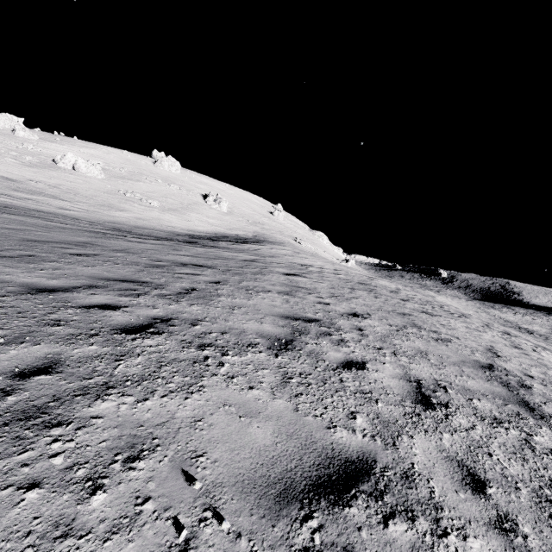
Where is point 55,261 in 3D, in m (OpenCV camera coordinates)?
(-5.37, -0.35, 6.73)

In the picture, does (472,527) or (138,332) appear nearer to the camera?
(472,527)

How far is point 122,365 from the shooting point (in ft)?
9.64

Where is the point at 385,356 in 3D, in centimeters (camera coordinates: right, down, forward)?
(206, 151, 517)

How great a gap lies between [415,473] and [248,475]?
1.50 metres

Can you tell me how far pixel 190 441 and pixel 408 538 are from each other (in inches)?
64.2

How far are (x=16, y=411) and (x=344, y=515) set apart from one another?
97.7 inches

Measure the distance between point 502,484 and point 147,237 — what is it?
61.5ft

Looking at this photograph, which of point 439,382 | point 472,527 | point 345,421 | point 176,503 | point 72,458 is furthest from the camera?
point 439,382

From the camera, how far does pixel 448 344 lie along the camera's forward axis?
289 inches

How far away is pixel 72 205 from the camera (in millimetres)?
29703

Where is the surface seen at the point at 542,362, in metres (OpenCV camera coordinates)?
(8.59, 2.79, 8.88)

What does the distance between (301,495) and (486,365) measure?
21.0ft

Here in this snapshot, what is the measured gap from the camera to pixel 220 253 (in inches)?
642

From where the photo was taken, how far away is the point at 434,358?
19.1ft

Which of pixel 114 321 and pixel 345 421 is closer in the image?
pixel 345 421

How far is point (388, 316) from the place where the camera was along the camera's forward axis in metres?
9.05

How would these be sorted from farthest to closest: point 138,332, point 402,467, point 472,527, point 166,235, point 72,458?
point 166,235 > point 138,332 > point 402,467 > point 472,527 > point 72,458

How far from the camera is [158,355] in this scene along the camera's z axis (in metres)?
3.28

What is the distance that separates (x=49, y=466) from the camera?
1.72 m

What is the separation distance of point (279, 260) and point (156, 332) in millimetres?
14878

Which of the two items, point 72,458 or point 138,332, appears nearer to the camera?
point 72,458

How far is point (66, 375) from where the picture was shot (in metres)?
2.58
